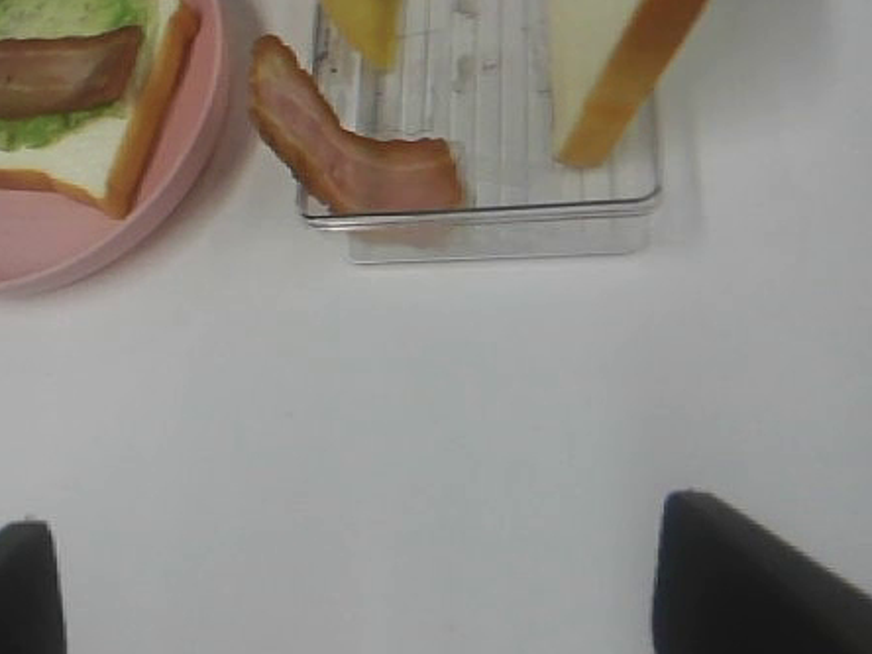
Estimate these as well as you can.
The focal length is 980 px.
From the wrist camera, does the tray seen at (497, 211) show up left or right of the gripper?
right
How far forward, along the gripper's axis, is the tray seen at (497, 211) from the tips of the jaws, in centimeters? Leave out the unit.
24.0
